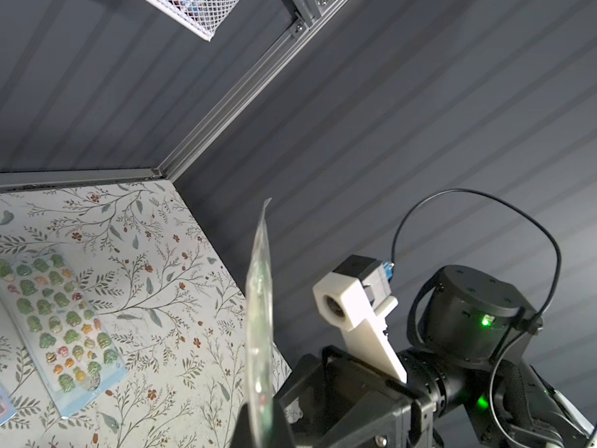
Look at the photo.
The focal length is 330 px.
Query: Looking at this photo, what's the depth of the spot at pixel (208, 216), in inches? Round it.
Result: 31 inches.
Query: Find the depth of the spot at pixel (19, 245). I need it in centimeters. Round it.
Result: 39 centimeters.
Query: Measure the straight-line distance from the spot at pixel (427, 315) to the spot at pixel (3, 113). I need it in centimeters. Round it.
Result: 51 centimeters.
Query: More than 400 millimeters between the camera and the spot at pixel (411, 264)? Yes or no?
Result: Yes.
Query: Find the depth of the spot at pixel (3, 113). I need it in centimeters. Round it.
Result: 37 centimeters.
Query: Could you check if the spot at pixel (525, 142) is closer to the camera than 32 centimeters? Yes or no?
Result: No.
